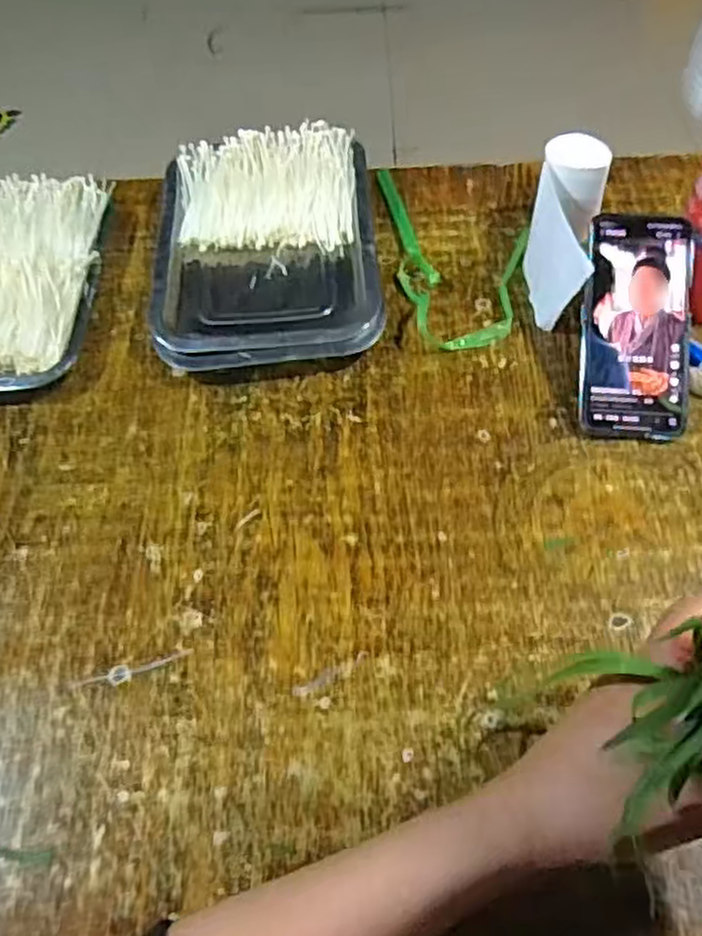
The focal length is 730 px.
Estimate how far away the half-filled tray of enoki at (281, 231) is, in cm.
65.3
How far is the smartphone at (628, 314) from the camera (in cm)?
55.4
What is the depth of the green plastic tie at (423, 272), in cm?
65.7
